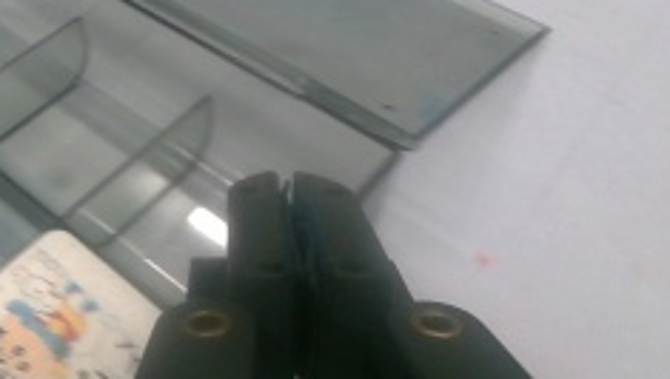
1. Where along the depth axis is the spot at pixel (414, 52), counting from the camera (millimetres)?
242 mm.
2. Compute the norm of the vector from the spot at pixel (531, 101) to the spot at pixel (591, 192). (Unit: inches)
1.6 in.
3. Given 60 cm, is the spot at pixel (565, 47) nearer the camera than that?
Yes.
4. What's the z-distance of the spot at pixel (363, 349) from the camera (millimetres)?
76 mm.
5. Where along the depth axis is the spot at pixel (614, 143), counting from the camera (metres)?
0.225 m.
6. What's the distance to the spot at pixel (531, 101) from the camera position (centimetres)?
23.4 cm.
